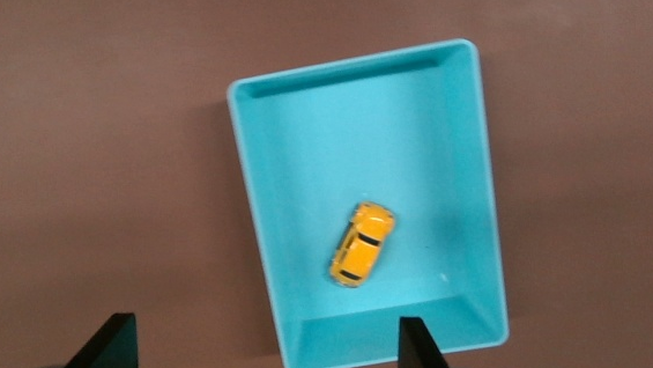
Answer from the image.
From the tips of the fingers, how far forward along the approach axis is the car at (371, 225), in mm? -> 363mm.
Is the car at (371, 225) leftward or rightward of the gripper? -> Right.
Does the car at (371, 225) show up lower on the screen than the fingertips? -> No.
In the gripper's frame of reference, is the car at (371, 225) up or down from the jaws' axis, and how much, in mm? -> Down by 55mm.
